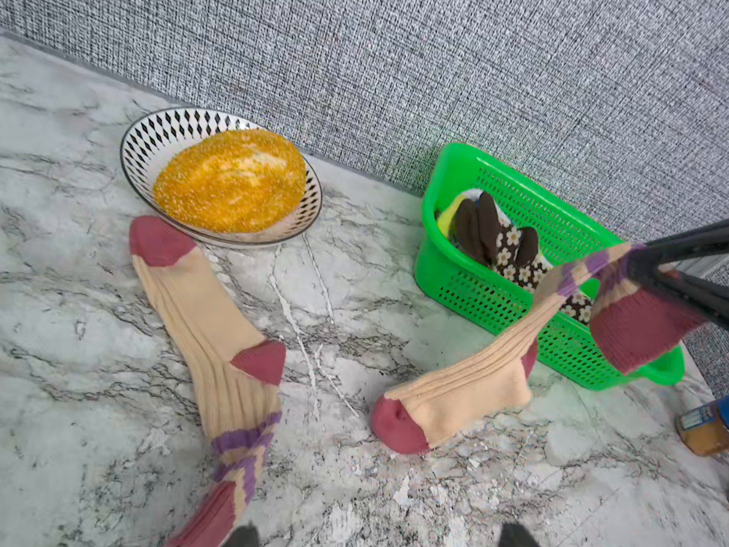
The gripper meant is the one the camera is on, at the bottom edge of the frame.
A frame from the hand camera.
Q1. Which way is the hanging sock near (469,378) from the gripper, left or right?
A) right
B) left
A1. A) right

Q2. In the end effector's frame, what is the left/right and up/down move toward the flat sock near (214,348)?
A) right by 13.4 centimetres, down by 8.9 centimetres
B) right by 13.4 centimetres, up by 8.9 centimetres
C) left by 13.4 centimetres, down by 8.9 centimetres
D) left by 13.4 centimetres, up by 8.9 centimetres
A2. C) left by 13.4 centimetres, down by 8.9 centimetres

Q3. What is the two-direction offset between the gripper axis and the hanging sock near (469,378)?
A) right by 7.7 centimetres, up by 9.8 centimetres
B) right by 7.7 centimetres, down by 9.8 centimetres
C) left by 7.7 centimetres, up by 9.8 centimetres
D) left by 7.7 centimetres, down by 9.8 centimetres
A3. B) right by 7.7 centimetres, down by 9.8 centimetres

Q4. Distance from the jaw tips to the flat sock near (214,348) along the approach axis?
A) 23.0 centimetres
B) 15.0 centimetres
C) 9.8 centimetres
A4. A) 23.0 centimetres

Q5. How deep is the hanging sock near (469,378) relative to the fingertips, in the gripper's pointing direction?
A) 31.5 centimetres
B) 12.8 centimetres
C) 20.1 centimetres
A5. C) 20.1 centimetres

